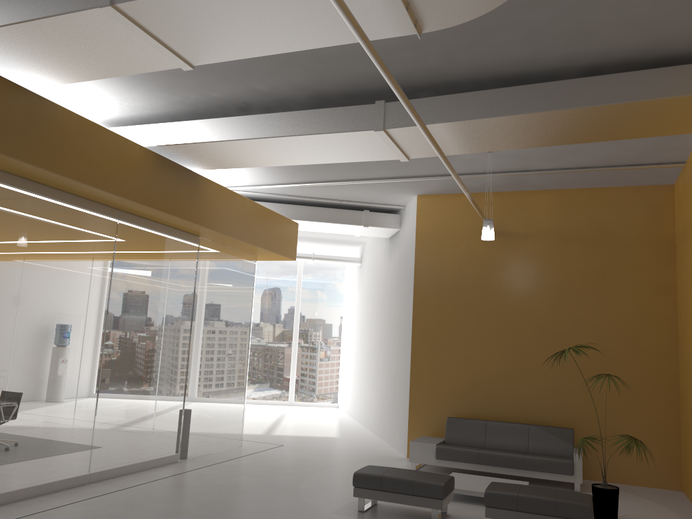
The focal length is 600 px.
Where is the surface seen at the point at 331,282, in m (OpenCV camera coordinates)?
(-0.45, 0.69, 18.37)

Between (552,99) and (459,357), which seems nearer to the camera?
(552,99)

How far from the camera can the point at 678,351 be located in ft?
28.8

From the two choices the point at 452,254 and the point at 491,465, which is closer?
the point at 491,465

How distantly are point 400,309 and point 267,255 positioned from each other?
268 cm

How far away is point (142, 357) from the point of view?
7.90 m

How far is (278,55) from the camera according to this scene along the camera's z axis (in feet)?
19.1

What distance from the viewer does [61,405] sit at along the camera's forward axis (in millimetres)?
6664

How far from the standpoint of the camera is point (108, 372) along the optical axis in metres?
7.31

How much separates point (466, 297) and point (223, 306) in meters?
4.02

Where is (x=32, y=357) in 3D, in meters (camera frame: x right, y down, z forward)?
(-3.30, 1.03, 6.31)

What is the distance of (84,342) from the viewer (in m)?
6.97

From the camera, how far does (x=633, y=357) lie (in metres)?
8.99

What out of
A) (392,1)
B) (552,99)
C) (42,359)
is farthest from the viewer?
(42,359)

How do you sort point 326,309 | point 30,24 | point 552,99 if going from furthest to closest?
point 326,309
point 552,99
point 30,24

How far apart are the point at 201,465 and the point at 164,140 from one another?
14.7ft

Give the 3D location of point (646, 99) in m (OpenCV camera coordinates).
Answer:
(2.69, -1.44, 5.37)

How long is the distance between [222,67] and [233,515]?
4.55 meters

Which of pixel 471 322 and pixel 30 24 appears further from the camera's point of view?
pixel 471 322

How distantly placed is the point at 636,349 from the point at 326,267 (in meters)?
10.7

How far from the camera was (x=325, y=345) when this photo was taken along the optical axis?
711 inches

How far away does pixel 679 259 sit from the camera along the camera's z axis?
8704 millimetres

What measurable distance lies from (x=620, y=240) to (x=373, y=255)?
615cm
